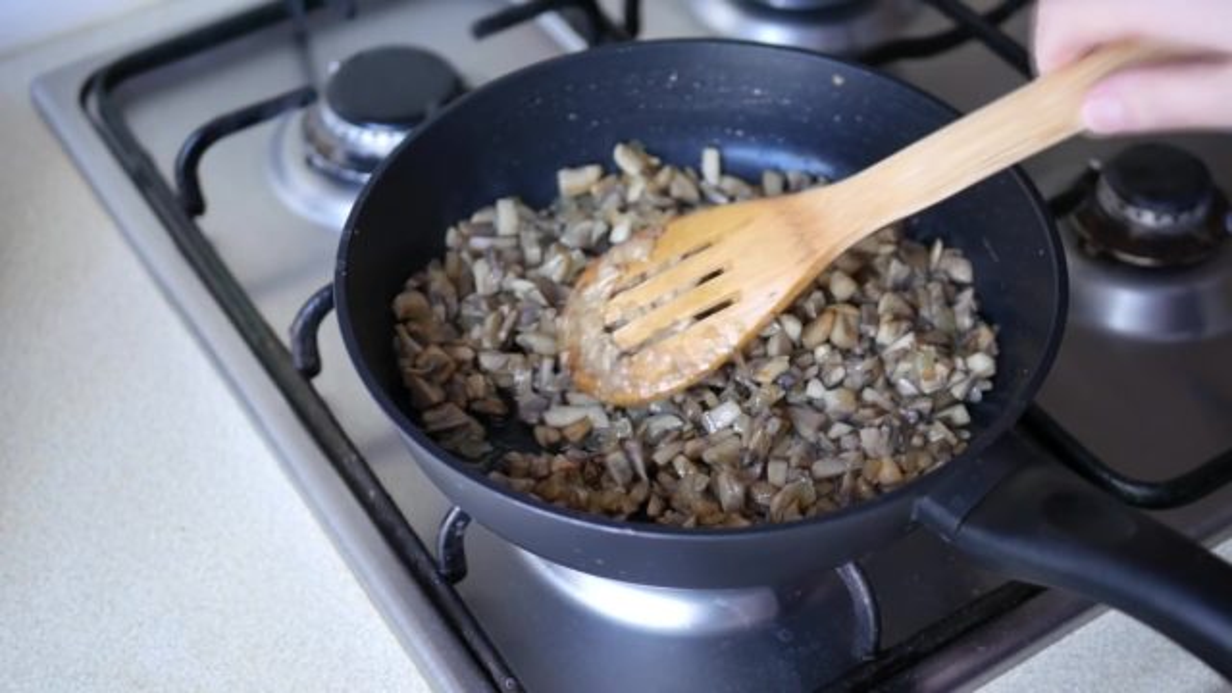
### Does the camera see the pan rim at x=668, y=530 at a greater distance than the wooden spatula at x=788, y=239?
No

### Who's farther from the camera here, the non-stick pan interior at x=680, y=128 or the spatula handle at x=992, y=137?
The non-stick pan interior

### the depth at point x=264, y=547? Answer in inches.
31.1in

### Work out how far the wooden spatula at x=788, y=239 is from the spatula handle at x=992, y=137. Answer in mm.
87mm

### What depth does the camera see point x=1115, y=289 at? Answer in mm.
837mm

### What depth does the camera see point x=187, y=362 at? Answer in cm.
85.4cm

